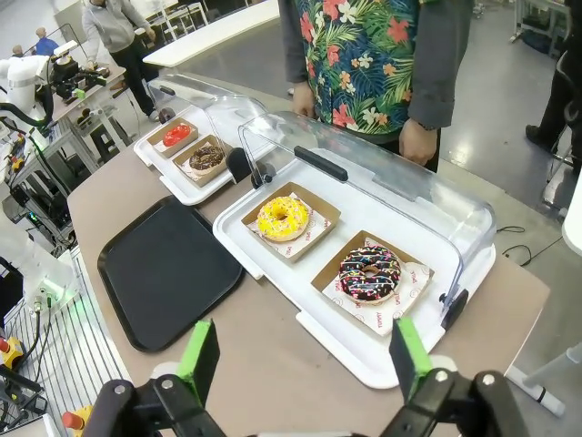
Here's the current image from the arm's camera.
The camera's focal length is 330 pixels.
> Please work out how wide the sprinkled chocolate donut seen at (x=375, y=259) is. Measure in mm. Format: JSON
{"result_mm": 88}
> What distance separates the black tray seen at (x=166, y=270) from the camera? Measure in mm. Format: JSON
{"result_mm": 625}
> From where the camera stands, is the white tray seen at (x=360, y=350) or the cardboard holder seen at (x=330, y=213) closer? Format: JSON
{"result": "white tray"}
